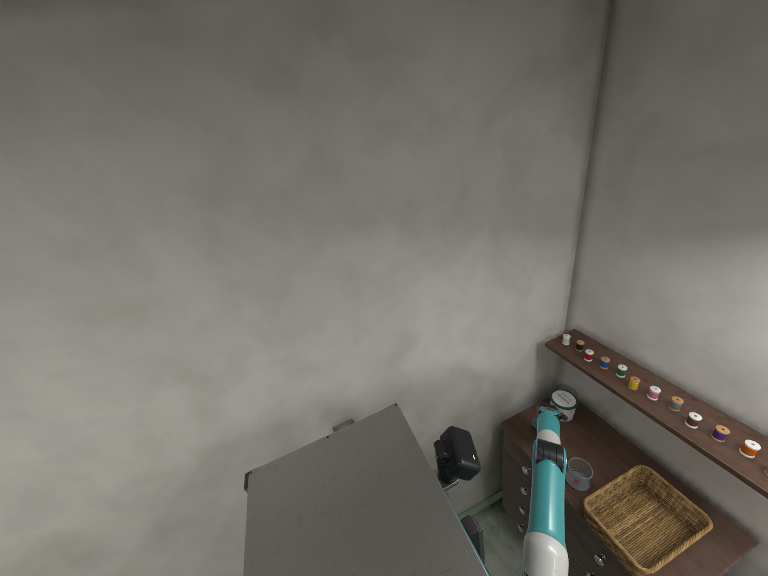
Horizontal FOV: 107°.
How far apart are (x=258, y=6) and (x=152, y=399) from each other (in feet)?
3.29

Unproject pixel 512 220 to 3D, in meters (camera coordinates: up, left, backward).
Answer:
(0.241, -0.459, -1.014)

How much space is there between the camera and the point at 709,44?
0.68m

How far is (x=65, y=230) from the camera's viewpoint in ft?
1.97

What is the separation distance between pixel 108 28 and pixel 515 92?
37.09 inches

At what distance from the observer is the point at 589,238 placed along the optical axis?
1.12m

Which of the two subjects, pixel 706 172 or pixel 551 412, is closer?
pixel 706 172

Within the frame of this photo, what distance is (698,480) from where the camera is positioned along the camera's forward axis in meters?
1.05

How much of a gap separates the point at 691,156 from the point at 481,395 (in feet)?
3.70

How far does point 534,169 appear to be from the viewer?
960 mm

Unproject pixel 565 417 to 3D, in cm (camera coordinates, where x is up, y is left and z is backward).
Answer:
(-56.7, -79.4, -124.2)

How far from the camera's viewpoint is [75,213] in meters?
0.59

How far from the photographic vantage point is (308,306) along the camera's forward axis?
2.844 ft

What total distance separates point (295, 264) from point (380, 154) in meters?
0.38

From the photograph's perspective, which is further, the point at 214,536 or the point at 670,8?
the point at 214,536

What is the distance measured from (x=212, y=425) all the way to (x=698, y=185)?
1.60 meters

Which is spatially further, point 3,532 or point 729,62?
point 3,532

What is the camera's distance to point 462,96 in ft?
2.56

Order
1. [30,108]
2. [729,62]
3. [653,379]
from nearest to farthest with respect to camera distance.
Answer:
[30,108], [729,62], [653,379]

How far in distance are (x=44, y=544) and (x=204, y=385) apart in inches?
27.85

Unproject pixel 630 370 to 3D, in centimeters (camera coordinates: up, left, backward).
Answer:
(-31.8, -94.9, -109.3)

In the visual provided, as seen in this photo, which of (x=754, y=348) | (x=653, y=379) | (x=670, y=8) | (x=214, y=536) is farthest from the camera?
(x=214, y=536)

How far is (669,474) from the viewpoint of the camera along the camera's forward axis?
112.4 centimetres
